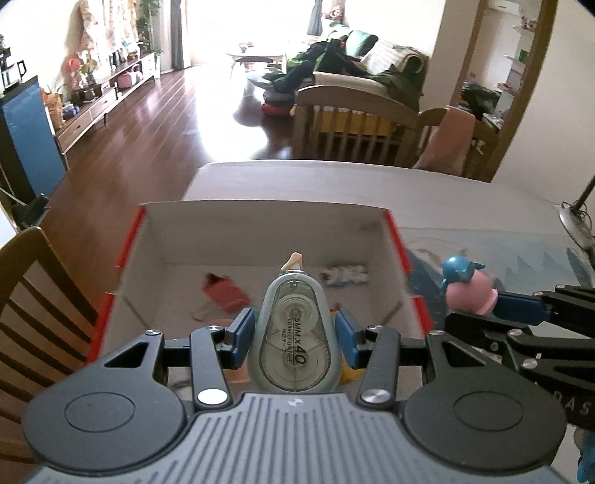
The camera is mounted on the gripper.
Prompt: Estimate how far from the lens the grey correction tape dispenser located at (295, 336) is.
(A) 14.2 centimeters (B) 30.9 centimeters
Response: (A) 14.2 centimeters

Prompt: Estimate how far from the lens the open red-and-white cardboard box located at (260, 223) is.
(A) 31.8 centimeters (B) 15.6 centimeters (C) 7.6 centimeters
Response: (A) 31.8 centimeters

Prompt: Estimate how far from the lens point (390, 303) is.
(A) 28.7 centimeters (B) 8.2 centimeters (C) 15.3 centimeters
Response: (A) 28.7 centimeters

